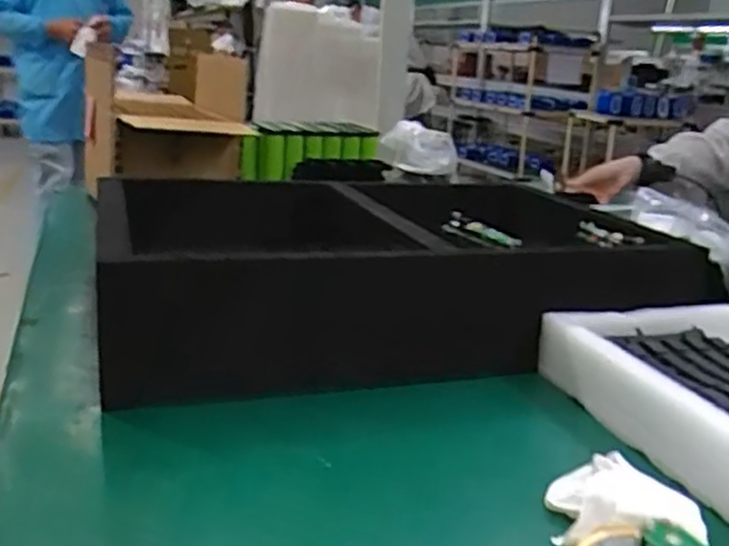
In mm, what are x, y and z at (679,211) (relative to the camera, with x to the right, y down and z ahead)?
(404, -79, 929)

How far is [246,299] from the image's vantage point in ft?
2.899

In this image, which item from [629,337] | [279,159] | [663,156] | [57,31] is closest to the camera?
[629,337]

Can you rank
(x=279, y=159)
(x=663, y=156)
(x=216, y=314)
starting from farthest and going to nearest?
1. (x=663, y=156)
2. (x=279, y=159)
3. (x=216, y=314)

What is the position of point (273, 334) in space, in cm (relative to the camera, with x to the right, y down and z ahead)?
(-10.9, 7.4, 89.6)

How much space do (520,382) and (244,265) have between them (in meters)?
0.358

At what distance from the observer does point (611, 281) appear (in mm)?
668

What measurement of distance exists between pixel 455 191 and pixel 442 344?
0.218m

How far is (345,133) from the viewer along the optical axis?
1.253 metres

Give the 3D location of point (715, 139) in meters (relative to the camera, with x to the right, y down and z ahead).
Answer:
(0.699, -0.267, 1.437)

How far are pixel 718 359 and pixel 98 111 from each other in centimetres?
94.4

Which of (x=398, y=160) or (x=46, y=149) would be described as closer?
(x=398, y=160)

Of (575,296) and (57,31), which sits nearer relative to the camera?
(575,296)

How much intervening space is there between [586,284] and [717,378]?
14.2 cm

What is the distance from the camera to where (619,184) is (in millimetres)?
1437

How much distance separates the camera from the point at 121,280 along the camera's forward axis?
0.962 m

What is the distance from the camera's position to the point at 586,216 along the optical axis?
82.7cm

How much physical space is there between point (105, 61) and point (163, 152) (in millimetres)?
167

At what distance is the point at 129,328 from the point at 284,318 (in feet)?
0.854

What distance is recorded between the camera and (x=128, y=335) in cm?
101.5

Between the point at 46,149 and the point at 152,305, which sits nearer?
the point at 152,305

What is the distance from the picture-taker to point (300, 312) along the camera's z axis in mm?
858

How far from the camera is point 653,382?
541 mm
